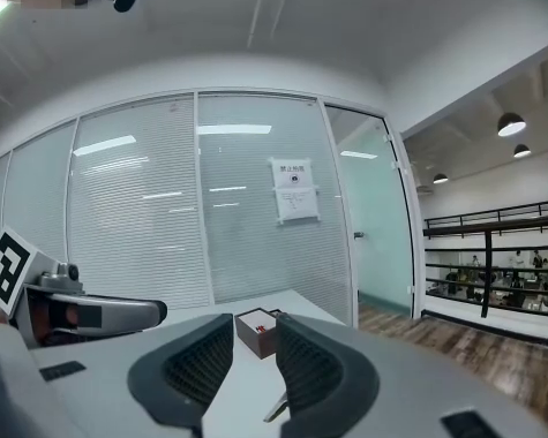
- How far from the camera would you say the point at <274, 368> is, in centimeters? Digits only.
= 42.7
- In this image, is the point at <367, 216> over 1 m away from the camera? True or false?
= true
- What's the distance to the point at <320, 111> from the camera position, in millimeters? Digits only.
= 1503
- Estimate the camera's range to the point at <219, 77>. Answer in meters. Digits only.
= 1.272
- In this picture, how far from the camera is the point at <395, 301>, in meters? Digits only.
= 1.836
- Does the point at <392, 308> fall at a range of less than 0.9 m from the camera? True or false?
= false
